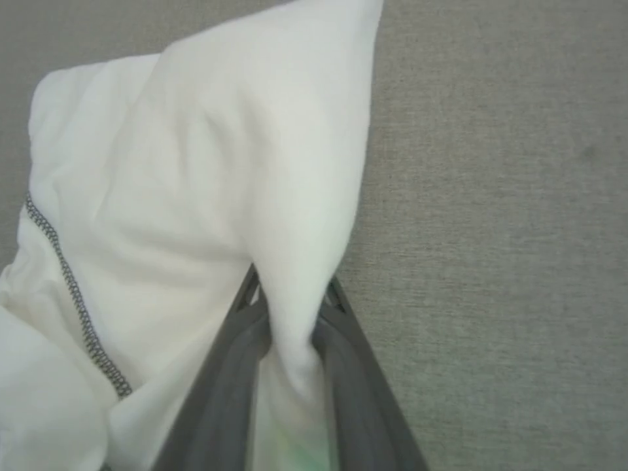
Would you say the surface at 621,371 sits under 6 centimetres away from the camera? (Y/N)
N

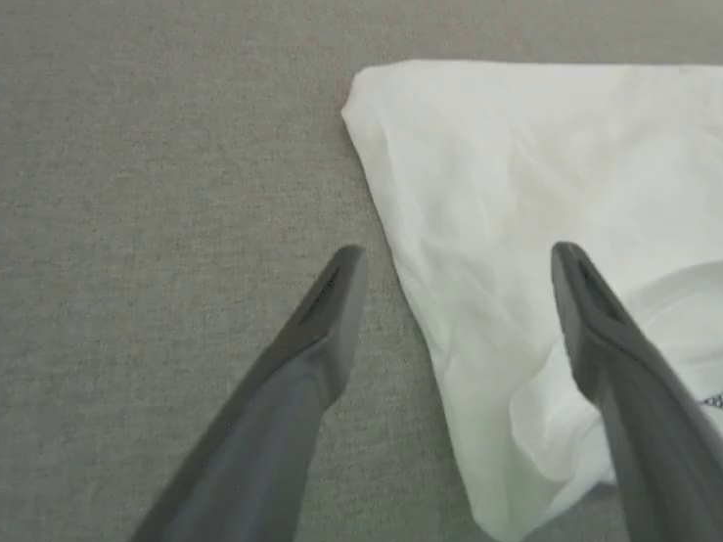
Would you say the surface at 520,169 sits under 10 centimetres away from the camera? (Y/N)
N

